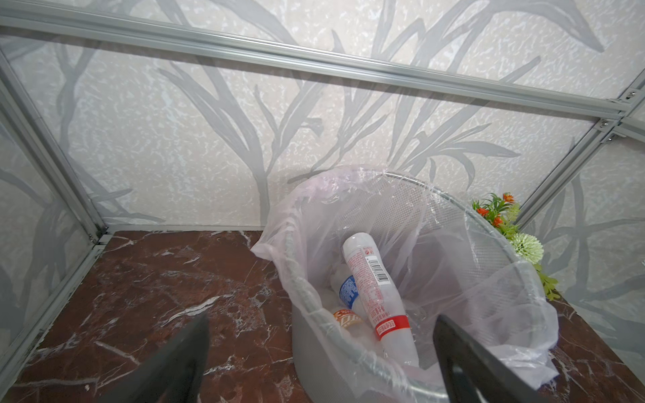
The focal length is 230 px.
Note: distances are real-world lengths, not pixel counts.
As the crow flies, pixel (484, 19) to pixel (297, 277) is 0.520 m.
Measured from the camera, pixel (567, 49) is 0.448 m away.
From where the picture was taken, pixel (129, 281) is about 0.448 m away.
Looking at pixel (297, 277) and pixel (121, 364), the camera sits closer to pixel (297, 277).
